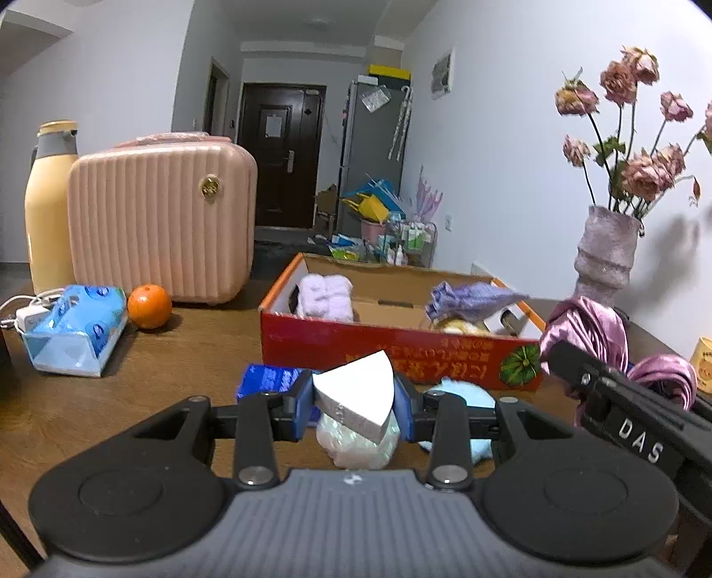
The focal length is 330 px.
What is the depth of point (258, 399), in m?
0.096
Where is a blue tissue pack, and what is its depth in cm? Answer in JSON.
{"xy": [75, 340], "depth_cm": 24.5}
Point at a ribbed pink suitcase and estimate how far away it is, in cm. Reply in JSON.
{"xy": [161, 209], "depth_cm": 38.0}
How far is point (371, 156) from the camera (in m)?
2.765
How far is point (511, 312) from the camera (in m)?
0.437
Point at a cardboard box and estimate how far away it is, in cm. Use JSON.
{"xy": [389, 298], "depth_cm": 53.7}
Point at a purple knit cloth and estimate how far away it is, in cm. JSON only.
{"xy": [475, 302], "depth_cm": 34.9}
